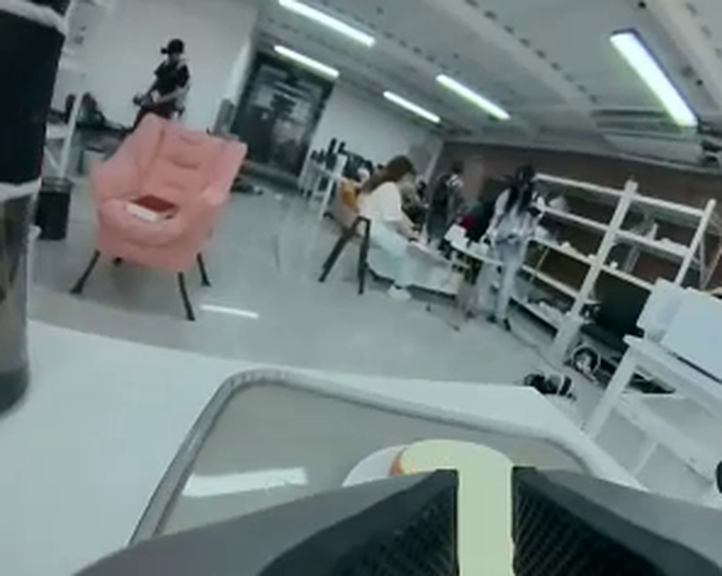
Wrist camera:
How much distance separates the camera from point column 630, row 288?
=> 3.11m.
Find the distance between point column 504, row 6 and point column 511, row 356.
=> 3.31m.
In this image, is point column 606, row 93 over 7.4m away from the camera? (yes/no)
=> No.
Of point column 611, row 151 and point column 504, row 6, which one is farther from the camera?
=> Point column 611, row 151.
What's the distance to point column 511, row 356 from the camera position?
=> 2.89m.
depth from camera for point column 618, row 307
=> 2.96m.
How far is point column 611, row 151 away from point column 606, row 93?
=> 0.93m.
